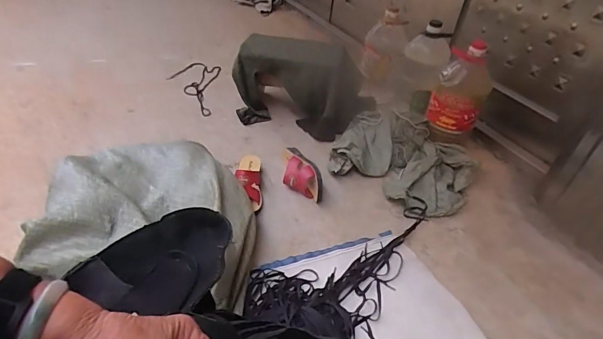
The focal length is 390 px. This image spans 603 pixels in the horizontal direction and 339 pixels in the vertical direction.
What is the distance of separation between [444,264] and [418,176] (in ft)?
0.930

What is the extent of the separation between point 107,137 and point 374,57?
1.003 metres

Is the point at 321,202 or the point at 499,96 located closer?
the point at 321,202

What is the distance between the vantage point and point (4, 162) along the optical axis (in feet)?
3.980

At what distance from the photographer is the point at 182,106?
1455 millimetres

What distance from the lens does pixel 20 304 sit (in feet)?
0.911

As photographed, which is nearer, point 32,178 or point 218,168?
point 218,168

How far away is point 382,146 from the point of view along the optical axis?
48.88 inches

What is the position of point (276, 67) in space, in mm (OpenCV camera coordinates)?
(-85, -341, 1323)

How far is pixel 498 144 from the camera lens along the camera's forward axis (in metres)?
1.376

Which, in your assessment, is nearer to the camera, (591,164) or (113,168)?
(113,168)

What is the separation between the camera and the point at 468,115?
1240 millimetres

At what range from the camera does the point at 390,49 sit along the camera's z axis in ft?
4.794

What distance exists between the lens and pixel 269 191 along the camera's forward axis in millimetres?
1129

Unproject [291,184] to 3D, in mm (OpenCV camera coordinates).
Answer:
(-29, 43, 1106)

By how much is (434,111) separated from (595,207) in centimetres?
49.7

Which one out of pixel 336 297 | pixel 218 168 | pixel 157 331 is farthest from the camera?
pixel 218 168

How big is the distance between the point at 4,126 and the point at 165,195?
88.6cm

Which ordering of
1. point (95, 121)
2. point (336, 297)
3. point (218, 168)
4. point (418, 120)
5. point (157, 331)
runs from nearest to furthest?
point (157, 331) < point (336, 297) < point (218, 168) < point (418, 120) < point (95, 121)

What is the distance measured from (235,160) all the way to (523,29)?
0.986 m

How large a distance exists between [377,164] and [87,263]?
2.872 ft

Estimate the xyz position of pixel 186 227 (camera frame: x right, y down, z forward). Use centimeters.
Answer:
(-16.3, 8.3, 55.0)

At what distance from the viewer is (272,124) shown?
1388 mm
